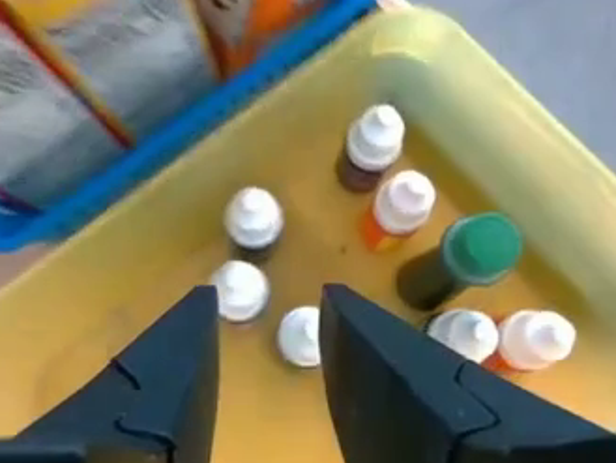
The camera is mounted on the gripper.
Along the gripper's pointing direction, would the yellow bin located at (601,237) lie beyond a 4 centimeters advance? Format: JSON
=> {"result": true}
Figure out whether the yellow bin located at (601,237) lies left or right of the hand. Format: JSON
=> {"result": "right"}
